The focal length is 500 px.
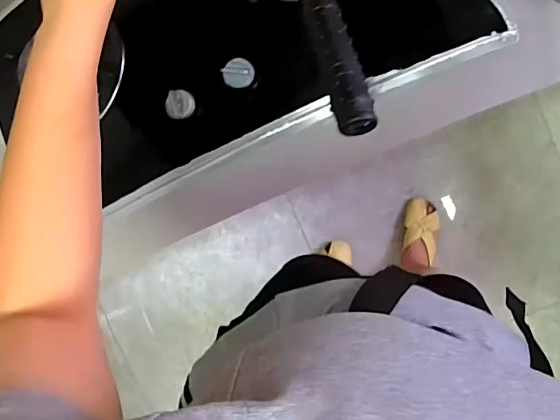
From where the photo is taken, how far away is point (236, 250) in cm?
150.4

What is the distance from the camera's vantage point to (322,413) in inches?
7.87

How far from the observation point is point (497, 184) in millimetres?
1273

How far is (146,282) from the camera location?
159.7cm

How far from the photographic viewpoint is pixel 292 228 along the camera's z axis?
143.0 cm

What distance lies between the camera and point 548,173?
127.2 centimetres
